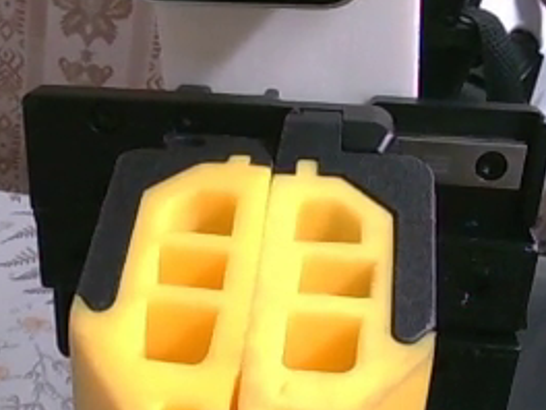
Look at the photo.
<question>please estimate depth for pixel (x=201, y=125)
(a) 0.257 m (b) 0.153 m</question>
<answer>(b)</answer>
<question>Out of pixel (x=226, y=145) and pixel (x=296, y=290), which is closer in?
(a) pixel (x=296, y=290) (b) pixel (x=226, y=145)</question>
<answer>(a)</answer>
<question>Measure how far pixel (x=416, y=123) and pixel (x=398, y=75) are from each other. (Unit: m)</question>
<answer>0.010 m.</answer>
